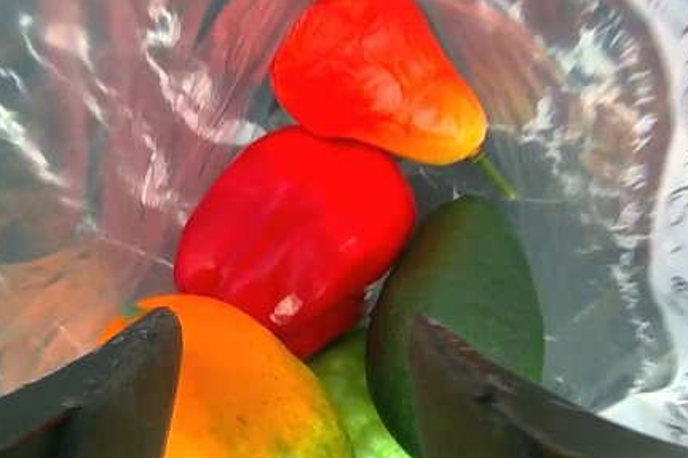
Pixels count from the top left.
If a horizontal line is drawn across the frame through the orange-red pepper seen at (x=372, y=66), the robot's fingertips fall below it.
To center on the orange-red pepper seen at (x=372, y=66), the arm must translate right.
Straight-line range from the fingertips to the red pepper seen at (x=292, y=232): 8 centimetres.
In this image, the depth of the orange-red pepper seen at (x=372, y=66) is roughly 22 centimetres.
